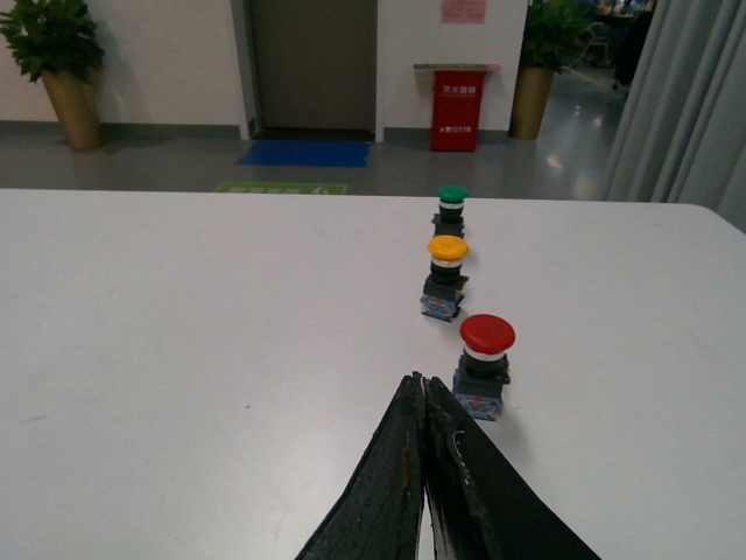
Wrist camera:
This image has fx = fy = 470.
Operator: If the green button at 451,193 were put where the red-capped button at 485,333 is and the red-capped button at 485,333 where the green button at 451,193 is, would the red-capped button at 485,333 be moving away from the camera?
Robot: Yes
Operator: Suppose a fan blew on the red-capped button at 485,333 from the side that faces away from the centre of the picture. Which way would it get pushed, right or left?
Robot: Left
